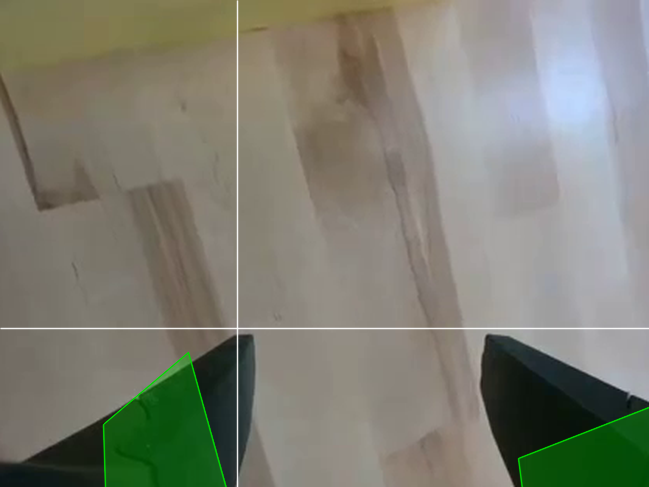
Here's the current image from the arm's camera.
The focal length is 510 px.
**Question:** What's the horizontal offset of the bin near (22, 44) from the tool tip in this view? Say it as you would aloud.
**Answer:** Three inches left.

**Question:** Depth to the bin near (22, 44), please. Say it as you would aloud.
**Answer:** Five inches.

